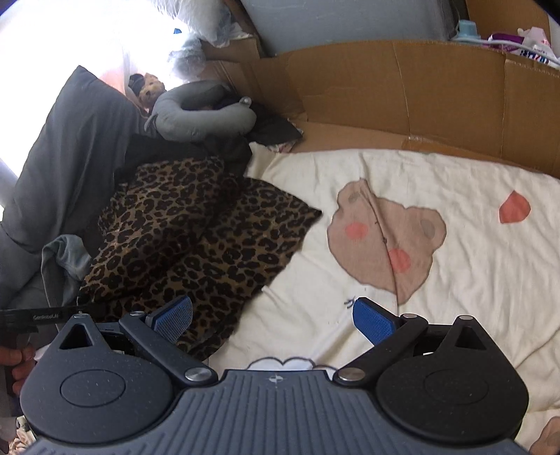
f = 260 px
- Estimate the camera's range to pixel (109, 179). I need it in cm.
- From the viewpoint of this photo, pixel (109, 179) is 54.7cm away.
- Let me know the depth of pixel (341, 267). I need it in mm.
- Pixel (341, 267) sits 360mm from the camera.
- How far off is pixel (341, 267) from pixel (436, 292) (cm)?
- A straight line from pixel (436, 292) to pixel (341, 267) would be 13.7cm long.
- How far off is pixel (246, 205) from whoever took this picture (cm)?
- The distance between the lens and pixel (246, 205) is 48.6cm.
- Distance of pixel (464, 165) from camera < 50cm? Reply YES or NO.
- YES
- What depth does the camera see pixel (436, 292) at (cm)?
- Pixel (436, 292) lies at roughly 28.1cm from the camera.
